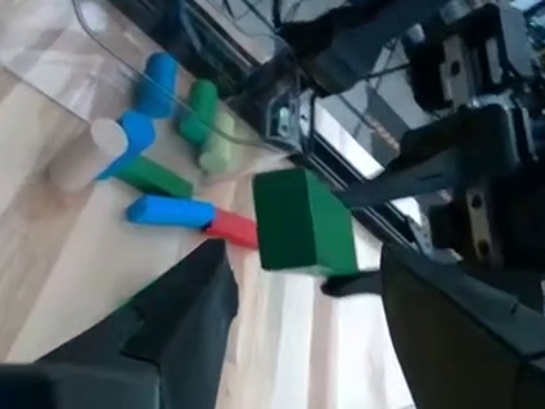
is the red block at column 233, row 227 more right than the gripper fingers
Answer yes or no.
no
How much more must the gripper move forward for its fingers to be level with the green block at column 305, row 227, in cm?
0.6
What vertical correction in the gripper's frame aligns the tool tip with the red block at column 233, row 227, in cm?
down by 15.5
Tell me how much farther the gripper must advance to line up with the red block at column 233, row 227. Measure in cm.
32.8
